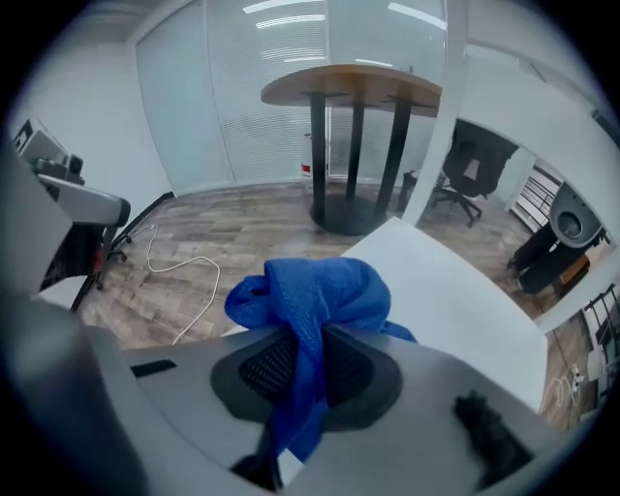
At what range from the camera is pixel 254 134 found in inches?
46.75

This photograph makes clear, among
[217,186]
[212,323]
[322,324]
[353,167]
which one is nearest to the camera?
[322,324]

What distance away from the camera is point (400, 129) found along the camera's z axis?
506mm

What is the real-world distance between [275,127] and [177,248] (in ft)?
4.48

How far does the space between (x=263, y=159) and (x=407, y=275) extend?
5.566 feet

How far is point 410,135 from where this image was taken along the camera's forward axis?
3.516ft

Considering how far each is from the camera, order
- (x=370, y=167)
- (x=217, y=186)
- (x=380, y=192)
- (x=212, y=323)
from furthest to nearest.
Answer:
(x=217, y=186), (x=370, y=167), (x=380, y=192), (x=212, y=323)

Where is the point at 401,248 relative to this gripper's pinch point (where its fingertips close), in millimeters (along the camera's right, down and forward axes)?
(138, -53, 89)

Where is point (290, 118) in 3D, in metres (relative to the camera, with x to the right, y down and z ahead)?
(-0.208, -1.217, 1.092)

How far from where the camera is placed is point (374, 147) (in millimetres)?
1239

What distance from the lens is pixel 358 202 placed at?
1133 millimetres

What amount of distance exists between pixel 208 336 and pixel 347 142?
1.76 m

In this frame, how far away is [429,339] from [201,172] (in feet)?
7.45

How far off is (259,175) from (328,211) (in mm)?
1025

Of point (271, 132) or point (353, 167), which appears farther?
point (271, 132)

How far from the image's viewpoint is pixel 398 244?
0.20m

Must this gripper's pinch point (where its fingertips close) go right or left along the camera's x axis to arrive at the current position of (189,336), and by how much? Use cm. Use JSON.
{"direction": "left", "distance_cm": 51.9}

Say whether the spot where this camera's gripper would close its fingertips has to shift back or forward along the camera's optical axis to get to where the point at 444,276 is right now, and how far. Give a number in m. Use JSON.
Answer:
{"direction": "forward", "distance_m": 0.052}

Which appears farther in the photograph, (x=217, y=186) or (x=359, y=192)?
(x=217, y=186)

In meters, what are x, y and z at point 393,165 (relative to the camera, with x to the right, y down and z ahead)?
(0.421, -0.431, 0.638)

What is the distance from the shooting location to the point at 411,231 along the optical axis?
0.22m

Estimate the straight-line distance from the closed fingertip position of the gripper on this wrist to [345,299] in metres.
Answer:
0.04

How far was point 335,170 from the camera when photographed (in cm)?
143.5

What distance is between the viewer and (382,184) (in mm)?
743

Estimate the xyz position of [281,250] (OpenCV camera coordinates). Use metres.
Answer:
(-0.173, 0.011, 0.804)

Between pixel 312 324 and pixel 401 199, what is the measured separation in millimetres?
1242
